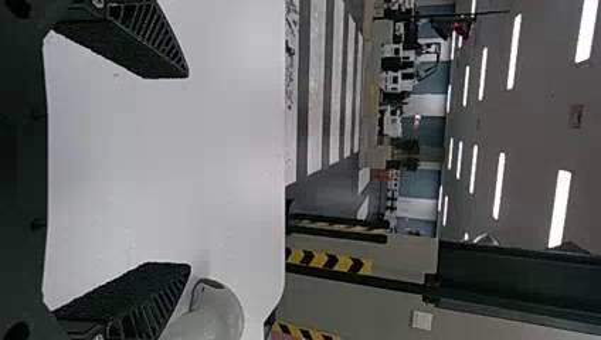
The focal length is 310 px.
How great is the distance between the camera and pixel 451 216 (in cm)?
1044.6

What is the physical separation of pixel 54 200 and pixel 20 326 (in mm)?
165

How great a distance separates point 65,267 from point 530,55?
5.960 metres

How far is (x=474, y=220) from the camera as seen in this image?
7.332 metres

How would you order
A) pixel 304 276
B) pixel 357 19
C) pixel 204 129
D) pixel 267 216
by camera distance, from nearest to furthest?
pixel 204 129, pixel 267 216, pixel 304 276, pixel 357 19

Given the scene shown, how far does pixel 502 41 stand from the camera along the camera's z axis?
609.6cm

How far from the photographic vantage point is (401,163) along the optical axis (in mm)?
13973

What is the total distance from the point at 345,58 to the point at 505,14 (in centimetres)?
388.2

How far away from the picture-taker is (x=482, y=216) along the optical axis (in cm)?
671.3

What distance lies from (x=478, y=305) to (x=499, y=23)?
6.931 m

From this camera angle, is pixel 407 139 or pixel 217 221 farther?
pixel 407 139

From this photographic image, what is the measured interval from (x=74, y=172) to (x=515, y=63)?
6.543 m

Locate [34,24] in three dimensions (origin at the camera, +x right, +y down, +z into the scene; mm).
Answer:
(-84, -45, 95)

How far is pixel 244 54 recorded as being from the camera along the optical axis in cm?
46.5

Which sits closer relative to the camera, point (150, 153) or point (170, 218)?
point (150, 153)

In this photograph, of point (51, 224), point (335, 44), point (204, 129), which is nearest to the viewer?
point (51, 224)

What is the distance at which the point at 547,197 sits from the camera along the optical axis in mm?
3764

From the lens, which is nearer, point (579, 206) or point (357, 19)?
point (579, 206)

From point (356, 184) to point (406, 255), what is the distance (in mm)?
4038

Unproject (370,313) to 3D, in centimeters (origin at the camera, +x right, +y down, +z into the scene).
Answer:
(48.3, 107.5, 226.6)

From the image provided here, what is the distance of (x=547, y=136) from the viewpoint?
3874 millimetres

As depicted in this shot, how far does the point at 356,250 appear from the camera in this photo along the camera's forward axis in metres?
2.481

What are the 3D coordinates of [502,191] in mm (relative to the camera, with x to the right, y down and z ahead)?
(3537, 419, 5485)
